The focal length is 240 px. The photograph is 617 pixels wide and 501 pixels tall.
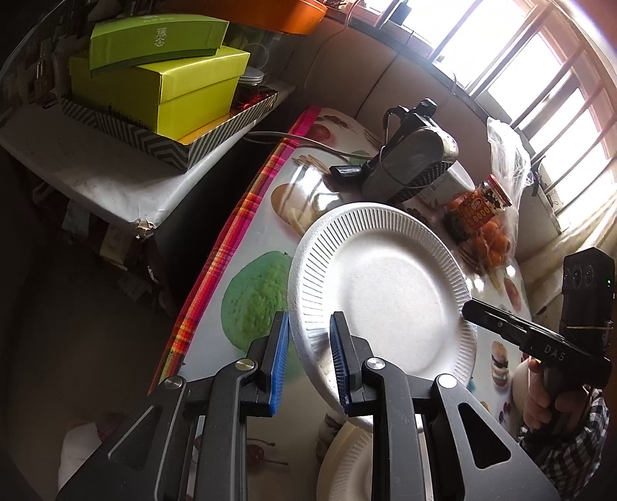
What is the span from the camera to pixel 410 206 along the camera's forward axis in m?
0.36

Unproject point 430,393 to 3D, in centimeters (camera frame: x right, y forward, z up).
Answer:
(4.3, 6.5, -4.7)

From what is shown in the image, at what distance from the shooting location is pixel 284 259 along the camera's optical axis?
20.9cm

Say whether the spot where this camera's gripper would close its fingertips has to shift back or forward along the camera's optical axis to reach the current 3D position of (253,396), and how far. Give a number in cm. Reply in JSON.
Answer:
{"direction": "back", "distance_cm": 6.2}

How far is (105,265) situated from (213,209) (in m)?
0.60

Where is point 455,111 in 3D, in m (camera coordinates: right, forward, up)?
(0.356, 0.403, 0.354)

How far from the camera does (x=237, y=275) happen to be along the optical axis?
0.19m

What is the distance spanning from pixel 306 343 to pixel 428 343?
0.11m

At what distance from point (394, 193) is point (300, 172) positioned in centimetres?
11.7

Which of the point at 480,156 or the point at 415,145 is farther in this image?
the point at 480,156

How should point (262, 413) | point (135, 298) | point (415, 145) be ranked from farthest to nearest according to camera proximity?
1. point (135, 298)
2. point (415, 145)
3. point (262, 413)

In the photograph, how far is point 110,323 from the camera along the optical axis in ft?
1.81

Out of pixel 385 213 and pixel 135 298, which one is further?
pixel 135 298

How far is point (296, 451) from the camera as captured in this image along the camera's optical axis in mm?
134

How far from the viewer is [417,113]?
22.4 cm

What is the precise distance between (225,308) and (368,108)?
537mm

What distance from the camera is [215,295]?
0.17 metres

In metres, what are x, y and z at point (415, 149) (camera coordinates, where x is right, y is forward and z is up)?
(0.116, 0.214, 0.116)

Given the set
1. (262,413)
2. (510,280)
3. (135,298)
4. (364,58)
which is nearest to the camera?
(262,413)

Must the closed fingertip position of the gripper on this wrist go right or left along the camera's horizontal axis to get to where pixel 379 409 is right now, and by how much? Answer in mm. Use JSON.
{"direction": "right", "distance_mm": 22}

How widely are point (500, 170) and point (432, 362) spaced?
0.41 m

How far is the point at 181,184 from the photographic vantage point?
0.21 m

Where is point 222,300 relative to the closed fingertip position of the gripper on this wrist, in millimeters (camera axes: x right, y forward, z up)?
(-64, 40, 3)

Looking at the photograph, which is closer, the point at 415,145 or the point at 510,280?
the point at 415,145

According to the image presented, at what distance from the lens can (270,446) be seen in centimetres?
13.0

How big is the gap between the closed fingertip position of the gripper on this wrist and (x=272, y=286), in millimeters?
69

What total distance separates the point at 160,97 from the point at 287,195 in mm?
172
